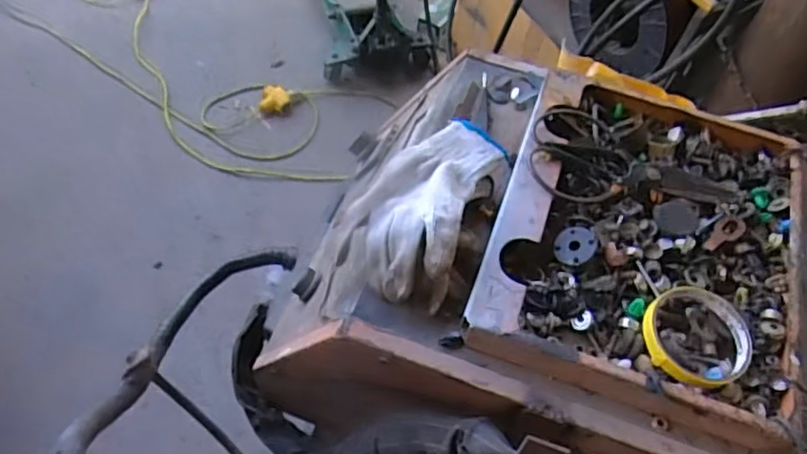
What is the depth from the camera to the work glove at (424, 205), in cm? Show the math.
Edge pixels: (469, 121), (379, 295)
True size parallel to the image plane: about 16.9 cm
Apparent size = sqrt((469 - 379)^2 + (295 - 121)^2) = 196 px
Focal length: about 640 px
Depth = focal length * true size / apparent size = 640 * 16.9 / 196 = 55.2 cm
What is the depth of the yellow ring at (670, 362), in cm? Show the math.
Edge pixels: (643, 336), (751, 337)
True size parallel to the image plane: about 8.6 cm
Apparent size = sqrt((751 - 643)^2 + (337 - 336)^2) = 108 px
Depth = focal length * true size / apparent size = 640 * 8.6 / 108 = 51.0 cm
